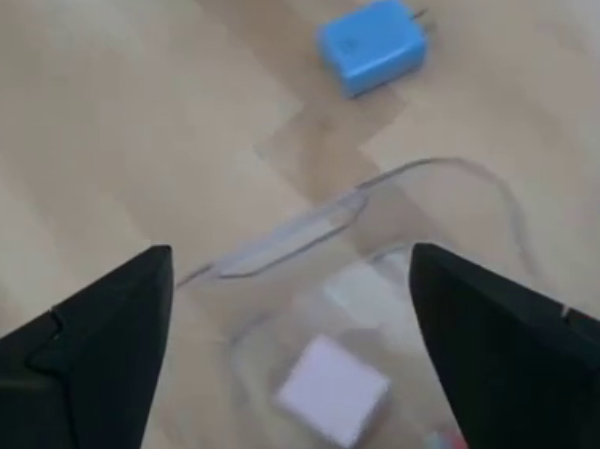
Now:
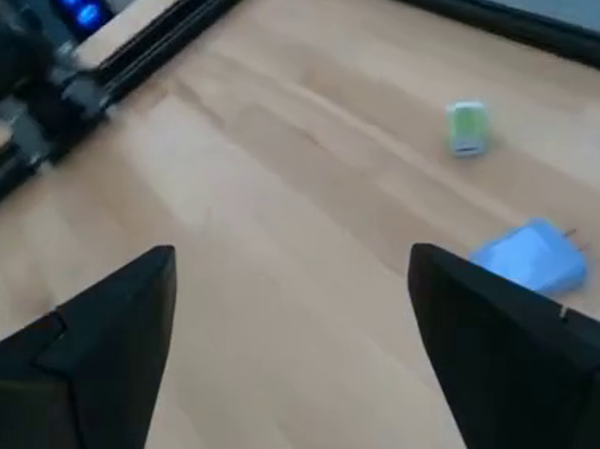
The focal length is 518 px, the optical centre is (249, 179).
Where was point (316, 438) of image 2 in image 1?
[152, 206]
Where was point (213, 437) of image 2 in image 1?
[49, 208]
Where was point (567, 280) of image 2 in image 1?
[405, 60]
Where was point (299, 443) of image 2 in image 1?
[135, 211]
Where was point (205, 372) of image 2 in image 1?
[43, 147]
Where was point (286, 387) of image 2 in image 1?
[126, 161]
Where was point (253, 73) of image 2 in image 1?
out of view
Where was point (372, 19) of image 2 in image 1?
out of view
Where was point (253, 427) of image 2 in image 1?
[90, 198]
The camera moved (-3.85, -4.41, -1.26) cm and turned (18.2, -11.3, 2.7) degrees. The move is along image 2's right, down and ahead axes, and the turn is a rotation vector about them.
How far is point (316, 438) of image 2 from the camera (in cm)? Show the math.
In image 1: (152, 206)
Lens distortion: small
With the camera's turn undone = (152, 206) rotated by (-18.2, 11.3, -2.7) degrees = (258, 381)
Disparity in x = 258 - 316 = -58 px
Pixels from centre = 258 - 249 = 9 px
Depth = (focal length · move right - pixels from centre · move ahead) / disparity = (518 · (-3.85) - 9 · (-1.26)) / (-58) = (-1994.3 - (-11.34)) / (-58) = -1982.96 / (-58) = 34.2 cm
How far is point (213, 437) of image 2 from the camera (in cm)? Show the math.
In image 1: (49, 208)
Lens distortion: small
With the camera's turn undone = (49, 208) rotated by (-18.2, 11.3, -2.7) degrees = (156, 383)
Disparity in x = 156 - 213 = -57 px
Pixels from centre = 156 - 249 = -93 px
Depth = (focal length · move right - pixels from centre · move ahead) / disparity = (518 · (-3.85) - (-93) · (-1.26)) / (-57) = (-1994.3 - 117.18) / (-57) = -2111.48 / (-57) = 37.0 cm
